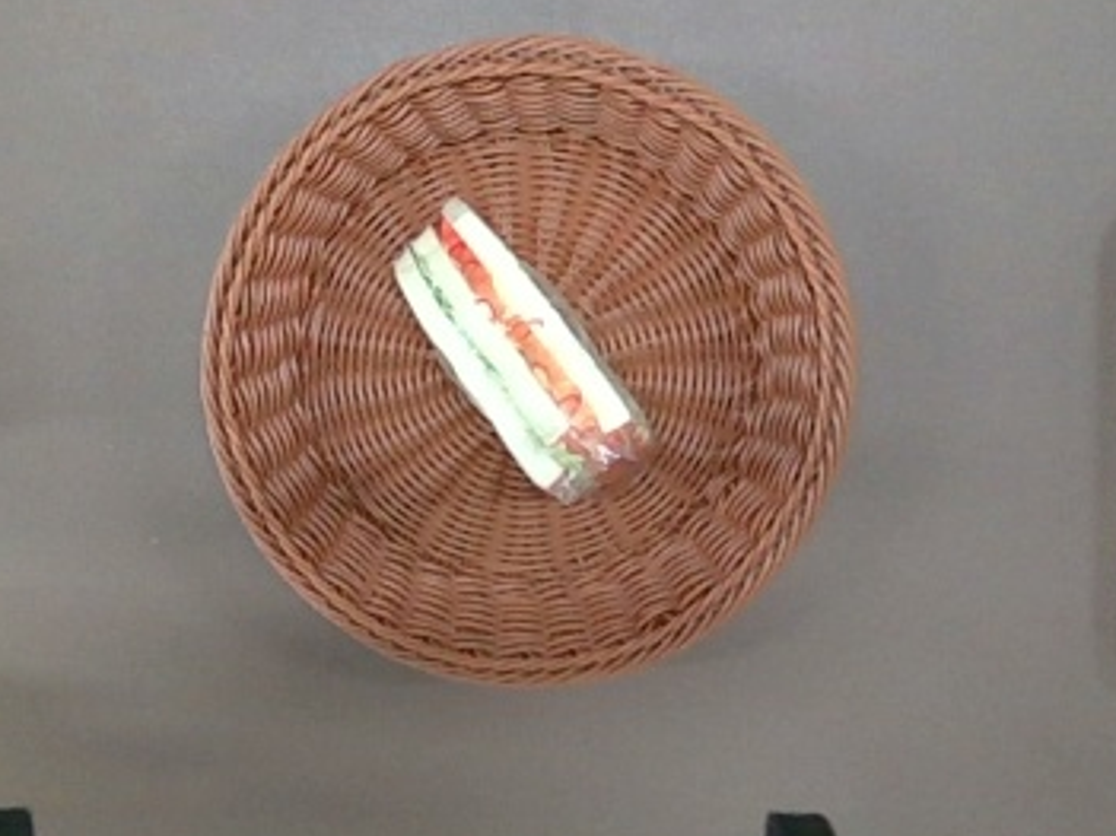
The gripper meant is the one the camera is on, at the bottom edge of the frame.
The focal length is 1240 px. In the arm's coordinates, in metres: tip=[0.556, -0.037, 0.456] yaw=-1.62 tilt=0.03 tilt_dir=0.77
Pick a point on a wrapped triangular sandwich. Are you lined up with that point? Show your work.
Wrapped triangular sandwich: at (516, 351)
Spot straight below the gripper: (494, 410)
Gap right in the image ~ 0.011 m
Gap up in the image ~ 0.037 m
Image right, in the arm's axes = (cos(yaw), sin(yaw)) = (cos(-1.62), sin(-1.62)) = (-0.049, -0.999)
Image up, in the arm's axes = (-sin(yaw), cos(yaw)) = (0.999, -0.049)
Move = gap right * image right + gap up * image up = 0.011 * (-0.049, -0.999) + 0.037 * (0.999, -0.049) = (0.036, -0.013) m
Target = tip + move = (0.556, -0.037) + (0.036, -0.013) = (0.592, -0.050) m
Length of the move = sqrt(0.036**2 + (-0.013)**2) = 0.038 m
Lined up (within 0.02 m)? 0.038 >= 0.02, so no
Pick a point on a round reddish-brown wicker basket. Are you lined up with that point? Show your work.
Round reddish-brown wicker basket: at (313, 452)
Spot straight below the gripper: (494, 410)
Gap right in the image ~ -0.088 m
Gap up in the image ~ -0.018 m
Image right, in the arm's axes = (cos(yaw), sin(yaw)) = (cos(-1.62), sin(-1.62)) = (-0.049, -0.999)
Image up, in the arm's axes = (-sin(yaw), cos(yaw)) = (0.999, -0.049)
Move = gap right * image right + gap up * image up = -0.088 * (-0.049, -0.999) + (-0.018) * (0.999, -0.049) = (-0.014, 0.089) m
Target = tip + move = (0.556, -0.037) + (-0.014, 0.089) = (0.542, 0.052) m
Length of the move = sqrt((-0.014)**2 + 0.089**2) = 0.090 m
Lined up (within 0.02 m)? 0.090 >= 0.02, so no
